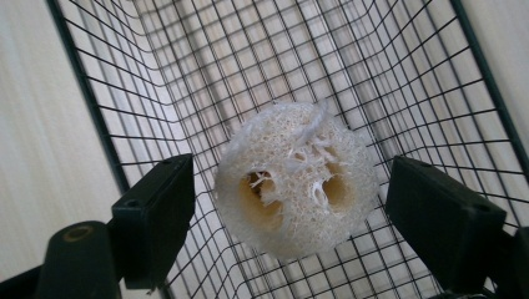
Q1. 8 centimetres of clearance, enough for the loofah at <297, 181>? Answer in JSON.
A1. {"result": true}

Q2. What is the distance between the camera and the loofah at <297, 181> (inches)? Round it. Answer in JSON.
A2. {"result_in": 4}

